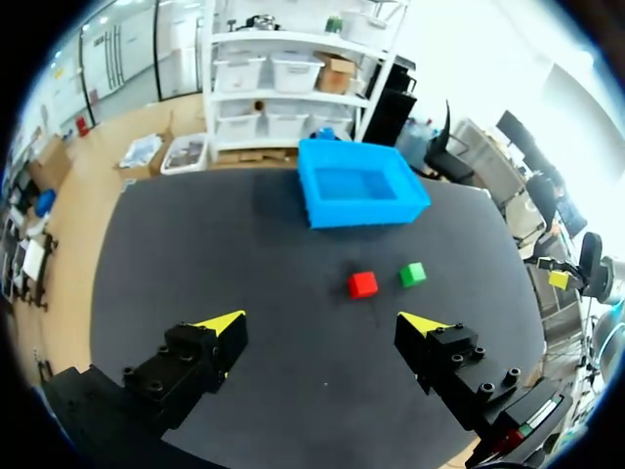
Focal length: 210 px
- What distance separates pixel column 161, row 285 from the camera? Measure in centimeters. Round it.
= 24
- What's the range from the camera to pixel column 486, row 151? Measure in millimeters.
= 2032
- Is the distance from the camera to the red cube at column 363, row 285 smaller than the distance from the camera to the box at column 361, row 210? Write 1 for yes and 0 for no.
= 1
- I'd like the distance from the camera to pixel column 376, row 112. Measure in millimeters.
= 1398
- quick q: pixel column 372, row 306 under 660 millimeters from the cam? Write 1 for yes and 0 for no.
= 1
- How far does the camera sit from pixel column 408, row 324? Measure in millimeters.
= 87
